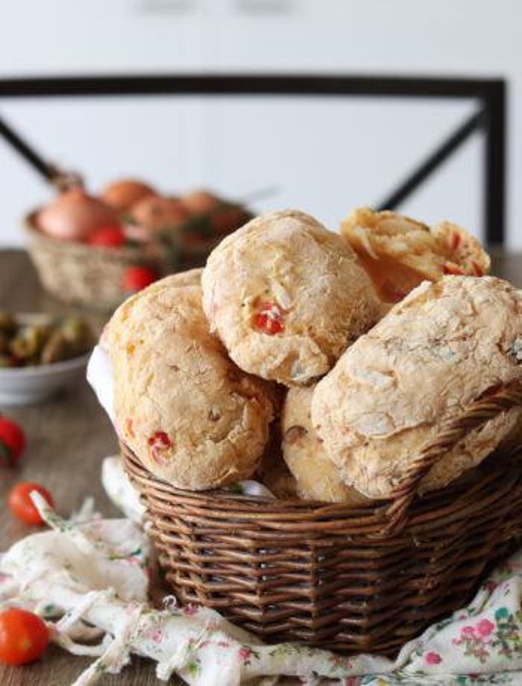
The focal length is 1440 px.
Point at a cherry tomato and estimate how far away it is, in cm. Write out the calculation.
Position in the image: (26, 501)
Endpoints: (24, 483), (30, 522)
Apparent size = √((30 − 24)² + (522 − 483)²) = 39 px
Physical size ≈ 2.3 cm
Distance from the camera = focal length × physical size / apparent size = 1440 × 2.3 / 39 = 84.9 cm
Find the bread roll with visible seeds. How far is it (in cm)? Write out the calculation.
Position in the image: (184, 391)
Endpoints: (137, 294), (228, 482)
Apparent size = √((228 − 137)² + (482 − 294)²) = 209 px
Physical size ≈ 10.2 cm
Distance from the camera = focal length × physical size / apparent size = 1440 × 10.2 / 209 = 70.3 cm
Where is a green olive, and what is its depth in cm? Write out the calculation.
Position in the image: (30, 340)
Endpoints: (12, 352), (49, 325)
Apparent size = √((49 − 12)² + (352 − 325)²) = 46 px
Physical size ≈ 3.2 cm
Distance from the camera = focal length × physical size / apparent size = 1440 × 3.2 / 46 = 100.2 cm
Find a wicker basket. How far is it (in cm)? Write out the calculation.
Position in the image: (96, 266)
Endpoints: (35, 266), (202, 266)
Apparent size = 202 − 35 = 167 px
Physical size ≈ 13.8 cm
Distance from the camera = focal length × physical size / apparent size = 1440 × 13.8 / 167 = 119.0 cm
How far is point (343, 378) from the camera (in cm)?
67.5
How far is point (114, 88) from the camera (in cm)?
153.7
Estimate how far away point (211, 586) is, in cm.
72.2
